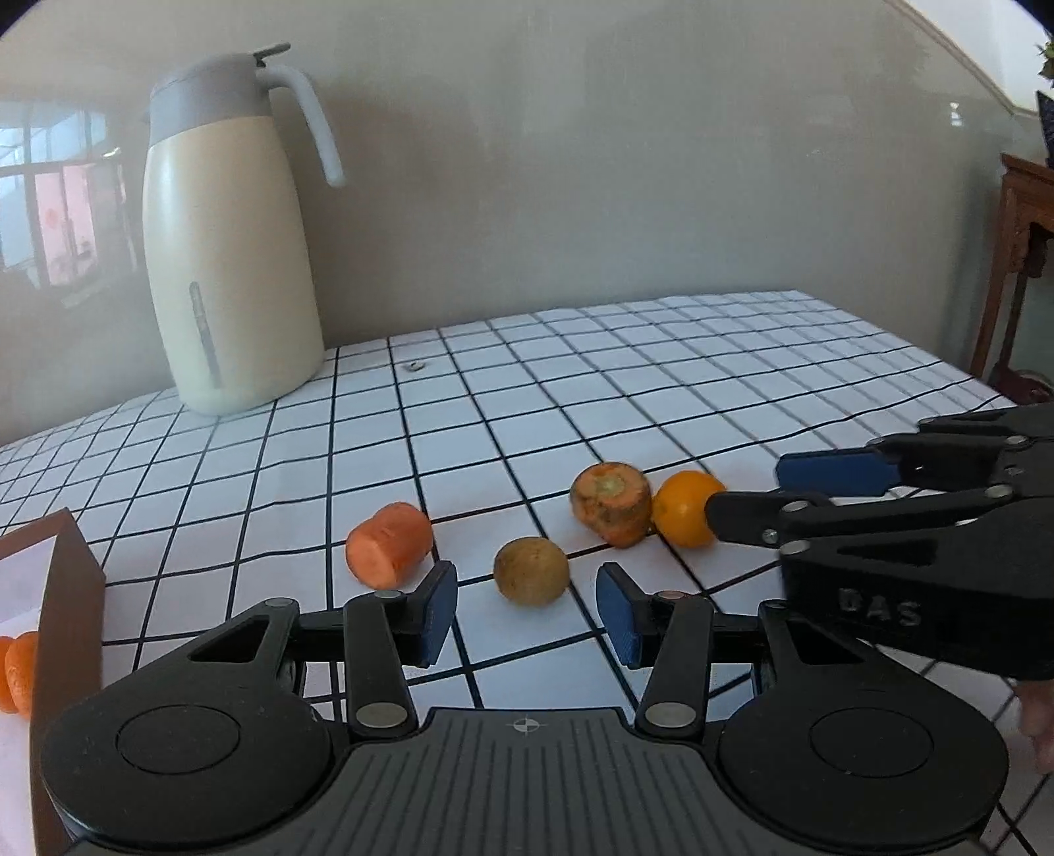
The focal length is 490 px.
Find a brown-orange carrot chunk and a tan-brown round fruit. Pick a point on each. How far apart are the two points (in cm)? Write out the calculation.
Brown-orange carrot chunk: at (386, 545), depth ~ 17.4 cm
Tan-brown round fruit: at (532, 571), depth ~ 16.7 cm
Difference across the image ~ 5.4 cm
Depth difference = 17.4 - 16.7 = 0.7 cm
Total distance = sqrt(difference across the image**2 + depth difference**2) = sqrt(5.4**2 + 0.7**2) = 5.4 cm
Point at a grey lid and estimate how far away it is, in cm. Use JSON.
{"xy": [221, 87], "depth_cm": 21.2}
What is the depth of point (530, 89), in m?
0.365
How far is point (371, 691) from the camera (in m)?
0.066
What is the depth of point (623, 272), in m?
0.490
